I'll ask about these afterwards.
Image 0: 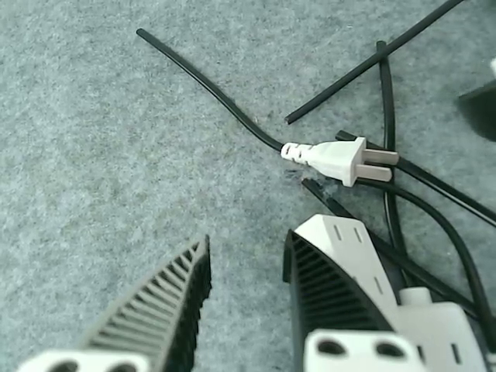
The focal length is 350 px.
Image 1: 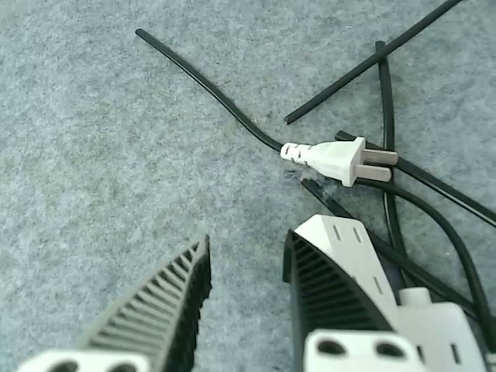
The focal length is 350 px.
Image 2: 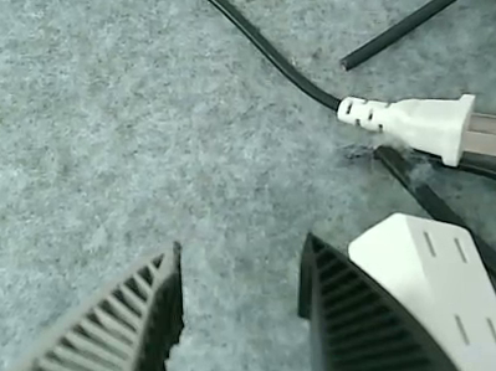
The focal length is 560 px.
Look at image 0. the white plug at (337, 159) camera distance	16 centimetres
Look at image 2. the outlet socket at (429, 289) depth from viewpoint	13 centimetres
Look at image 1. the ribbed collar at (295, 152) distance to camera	17 centimetres
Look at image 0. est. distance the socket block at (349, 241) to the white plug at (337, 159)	4 centimetres
